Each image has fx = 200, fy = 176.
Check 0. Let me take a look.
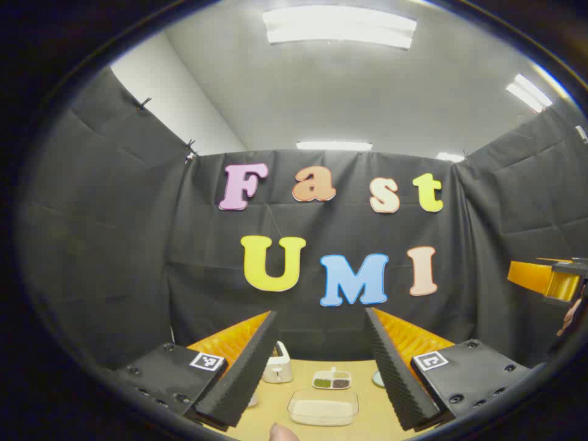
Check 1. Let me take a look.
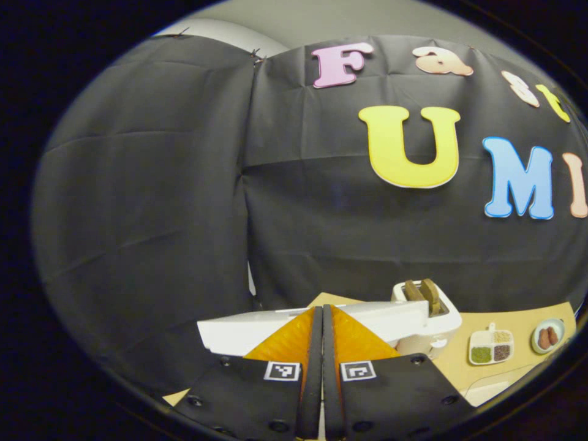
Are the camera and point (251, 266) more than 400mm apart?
yes
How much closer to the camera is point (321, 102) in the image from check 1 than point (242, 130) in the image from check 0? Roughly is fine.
2369mm
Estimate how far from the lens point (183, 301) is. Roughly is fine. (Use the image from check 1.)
about 633mm
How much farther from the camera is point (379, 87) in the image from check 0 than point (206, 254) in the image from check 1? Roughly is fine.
870mm
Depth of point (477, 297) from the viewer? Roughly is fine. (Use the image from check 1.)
about 456mm
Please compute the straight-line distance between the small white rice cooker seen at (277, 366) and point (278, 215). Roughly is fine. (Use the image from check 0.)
about 892mm
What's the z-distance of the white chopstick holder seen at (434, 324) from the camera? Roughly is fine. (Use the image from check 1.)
about 279mm
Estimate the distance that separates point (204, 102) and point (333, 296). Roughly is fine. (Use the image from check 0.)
about 3137mm
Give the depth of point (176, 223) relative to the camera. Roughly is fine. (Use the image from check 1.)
about 653mm
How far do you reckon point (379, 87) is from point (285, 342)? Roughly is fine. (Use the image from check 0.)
about 2844mm
